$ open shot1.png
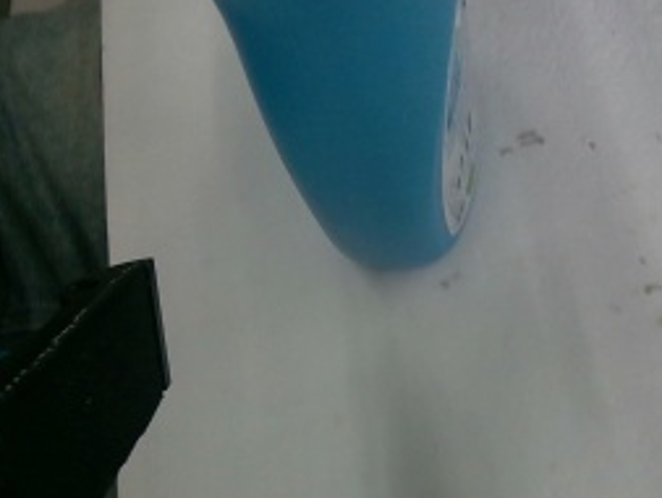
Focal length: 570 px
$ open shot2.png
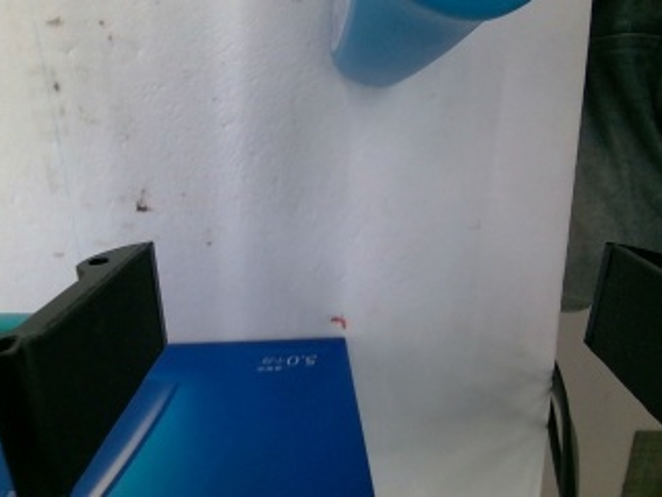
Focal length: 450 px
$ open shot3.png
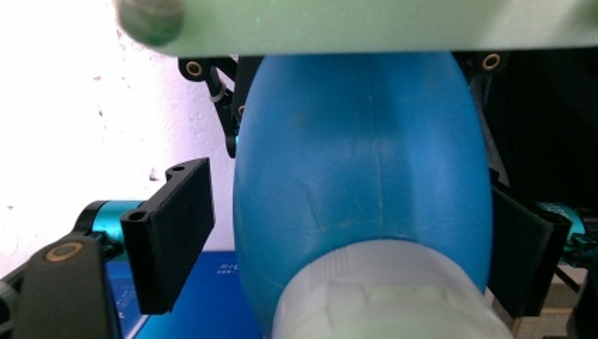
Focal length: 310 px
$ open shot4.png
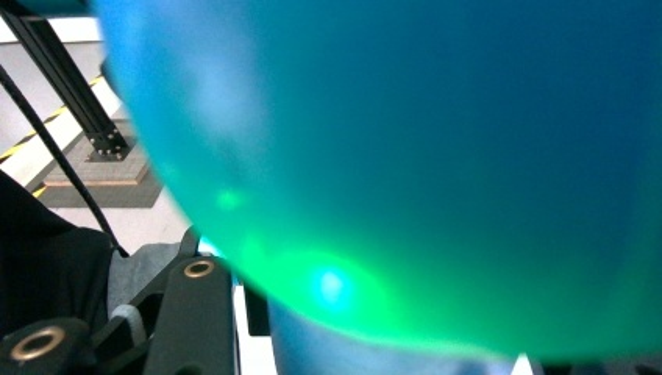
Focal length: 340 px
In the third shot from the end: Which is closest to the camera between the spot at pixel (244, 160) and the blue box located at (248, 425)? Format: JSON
{"value": "blue box located at (248, 425)"}
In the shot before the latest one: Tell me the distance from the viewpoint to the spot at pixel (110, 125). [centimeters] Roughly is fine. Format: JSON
{"value_cm": 29}
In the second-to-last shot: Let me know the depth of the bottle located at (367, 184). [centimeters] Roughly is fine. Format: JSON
{"value_cm": 6}
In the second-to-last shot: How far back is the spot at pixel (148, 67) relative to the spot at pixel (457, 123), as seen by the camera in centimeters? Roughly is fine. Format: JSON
{"value_cm": 21}
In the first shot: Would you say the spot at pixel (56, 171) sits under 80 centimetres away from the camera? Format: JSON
{"value": true}
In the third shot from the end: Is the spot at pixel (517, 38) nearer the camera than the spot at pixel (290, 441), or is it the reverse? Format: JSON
{"value": "spot at pixel (290, 441)"}
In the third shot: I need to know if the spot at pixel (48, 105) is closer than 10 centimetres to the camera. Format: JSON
{"value": false}
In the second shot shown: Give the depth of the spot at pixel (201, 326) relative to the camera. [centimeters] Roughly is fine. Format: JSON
{"value_cm": 28}
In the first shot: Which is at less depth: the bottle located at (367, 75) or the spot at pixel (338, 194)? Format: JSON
{"value": "bottle located at (367, 75)"}
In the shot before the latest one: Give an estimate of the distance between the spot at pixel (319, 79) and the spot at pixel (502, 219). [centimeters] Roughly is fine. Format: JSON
{"value_cm": 6}
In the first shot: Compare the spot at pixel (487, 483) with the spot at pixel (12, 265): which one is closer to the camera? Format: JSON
{"value": "spot at pixel (487, 483)"}
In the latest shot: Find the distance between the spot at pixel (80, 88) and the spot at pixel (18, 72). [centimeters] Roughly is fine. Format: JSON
{"value_cm": 123}
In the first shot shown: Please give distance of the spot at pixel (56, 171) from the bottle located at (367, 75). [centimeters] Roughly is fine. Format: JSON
{"value_cm": 29}
